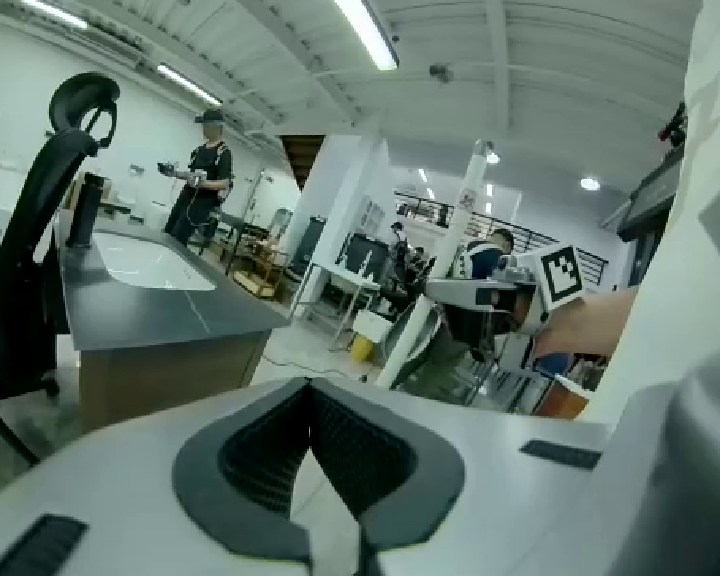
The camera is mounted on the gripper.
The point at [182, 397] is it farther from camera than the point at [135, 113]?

no

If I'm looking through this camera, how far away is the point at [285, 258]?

approximately 3.10 m

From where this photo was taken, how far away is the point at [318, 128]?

approximately 3.12 m

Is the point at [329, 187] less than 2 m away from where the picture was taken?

no

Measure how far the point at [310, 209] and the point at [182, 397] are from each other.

approximately 3.23 m

